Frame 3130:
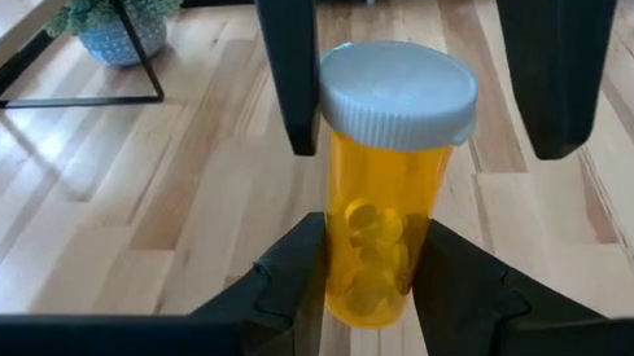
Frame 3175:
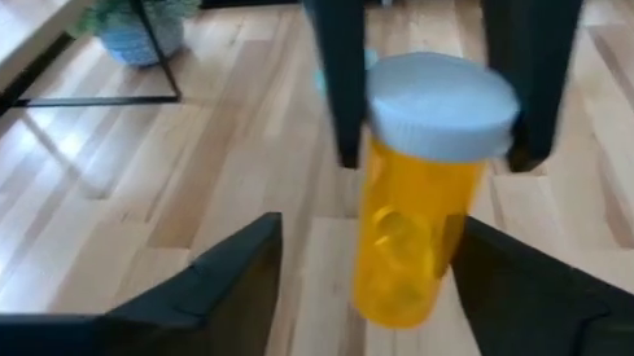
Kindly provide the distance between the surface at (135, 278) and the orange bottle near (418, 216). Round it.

11 in

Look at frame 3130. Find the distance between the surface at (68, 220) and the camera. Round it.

14 in

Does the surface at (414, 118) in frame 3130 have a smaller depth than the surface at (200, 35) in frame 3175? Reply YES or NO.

YES

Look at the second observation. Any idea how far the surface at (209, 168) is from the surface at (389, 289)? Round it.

12 in

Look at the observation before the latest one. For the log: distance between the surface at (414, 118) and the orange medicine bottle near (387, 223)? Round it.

1 in

